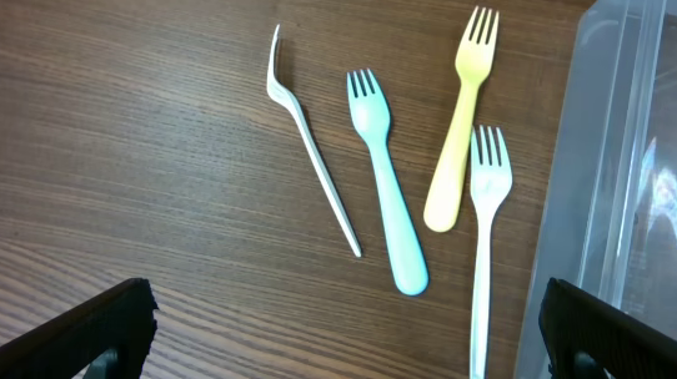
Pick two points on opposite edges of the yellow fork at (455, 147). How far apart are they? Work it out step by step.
Physical span ≈ 16.6 cm
Endpoints: (438, 231), (485, 8)
Apparent span = √((485 - 438)² + (231 - 8)²) = 228 px
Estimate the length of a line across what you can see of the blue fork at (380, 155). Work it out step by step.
Physical span ≈ 15.5 cm
Endpoints: (359, 73), (417, 293)
Apparent span = √((417 - 359)² + (293 - 73)²) = 228 px
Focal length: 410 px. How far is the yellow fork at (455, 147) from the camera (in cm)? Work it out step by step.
Distance from the camera = focal length × physical span / apparent span = 410 × 16.6 / 228 = 29.9 cm
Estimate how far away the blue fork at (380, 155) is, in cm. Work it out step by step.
Distance from the camera = focal length × physical span / apparent span = 410 × 15.5 / 228 = 27.9 cm
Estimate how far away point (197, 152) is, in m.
0.283
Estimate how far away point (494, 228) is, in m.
0.271
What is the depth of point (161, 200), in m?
0.278
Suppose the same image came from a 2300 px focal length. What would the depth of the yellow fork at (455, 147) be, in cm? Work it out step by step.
Distance from the camera = focal length × physical span / apparent span = 2300 × 16.6 / 228 = 167.5 cm
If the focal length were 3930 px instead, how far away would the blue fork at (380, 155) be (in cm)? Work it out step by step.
Distance from the camera = focal length × physical span / apparent span = 3930 × 15.5 / 228 = 267.2 cm
